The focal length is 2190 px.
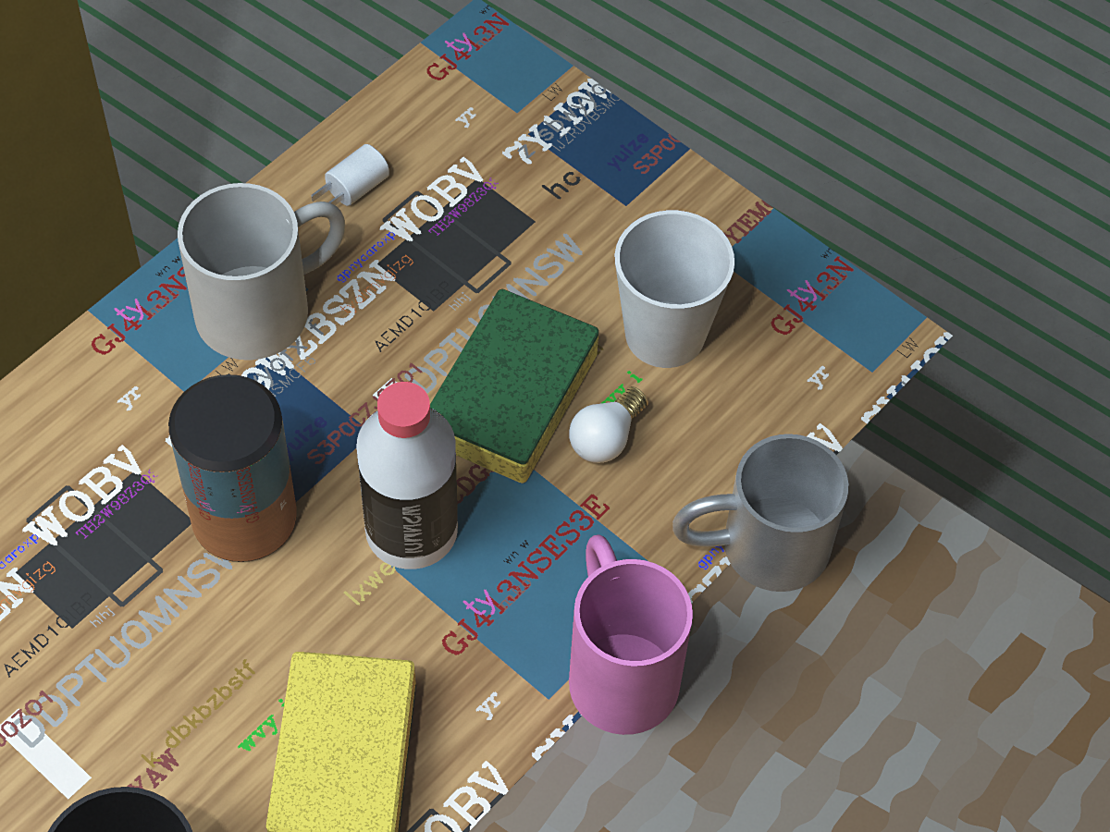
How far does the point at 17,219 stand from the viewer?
71.21 inches

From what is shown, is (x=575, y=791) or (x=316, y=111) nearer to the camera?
(x=575, y=791)

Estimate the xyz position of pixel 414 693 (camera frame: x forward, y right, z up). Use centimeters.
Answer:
(131.7, -8.4, -16.7)

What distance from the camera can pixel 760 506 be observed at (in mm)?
1391

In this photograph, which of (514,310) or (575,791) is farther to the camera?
(514,310)

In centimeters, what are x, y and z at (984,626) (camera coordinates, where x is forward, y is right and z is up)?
(135.6, 26.6, -13.0)

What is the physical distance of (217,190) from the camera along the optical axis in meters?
1.399

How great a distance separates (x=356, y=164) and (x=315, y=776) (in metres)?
0.448

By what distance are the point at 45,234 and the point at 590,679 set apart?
2.641 feet

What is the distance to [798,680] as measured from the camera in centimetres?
133.4

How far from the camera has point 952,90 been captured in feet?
7.915

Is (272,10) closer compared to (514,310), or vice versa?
(514,310)

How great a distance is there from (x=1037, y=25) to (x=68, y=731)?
5.115ft

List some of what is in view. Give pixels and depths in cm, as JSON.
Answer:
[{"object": "bulb", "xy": [606, 426], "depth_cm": 138.1}, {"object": "can", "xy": [234, 467], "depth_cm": 126.4}]

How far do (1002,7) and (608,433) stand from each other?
128.3cm

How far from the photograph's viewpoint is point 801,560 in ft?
4.366

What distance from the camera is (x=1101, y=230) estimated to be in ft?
7.607

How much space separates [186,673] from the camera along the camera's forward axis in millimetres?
1326
